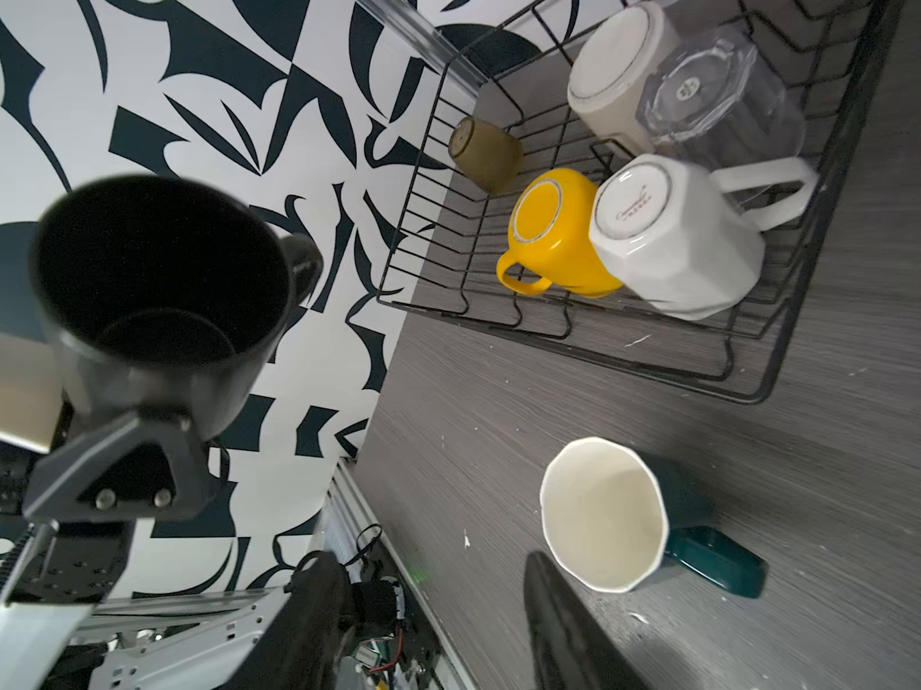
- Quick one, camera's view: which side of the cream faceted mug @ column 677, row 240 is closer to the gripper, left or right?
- Left
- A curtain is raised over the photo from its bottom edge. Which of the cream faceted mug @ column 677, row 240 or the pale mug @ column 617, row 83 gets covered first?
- The cream faceted mug
